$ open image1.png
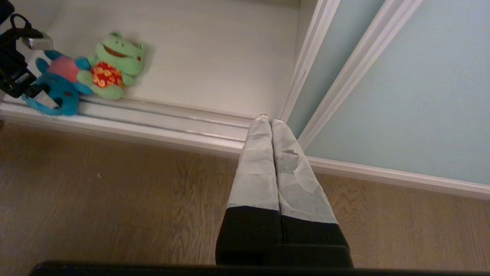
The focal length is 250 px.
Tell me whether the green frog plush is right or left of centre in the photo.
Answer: Left.
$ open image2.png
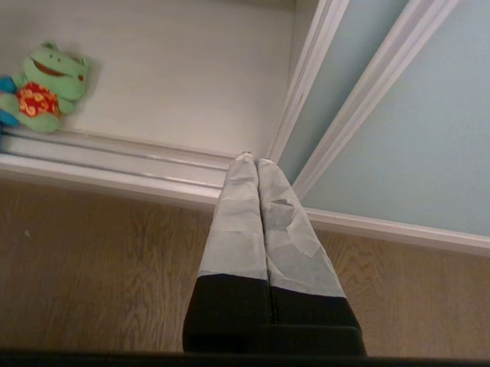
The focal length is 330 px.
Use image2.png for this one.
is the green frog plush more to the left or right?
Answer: Left.
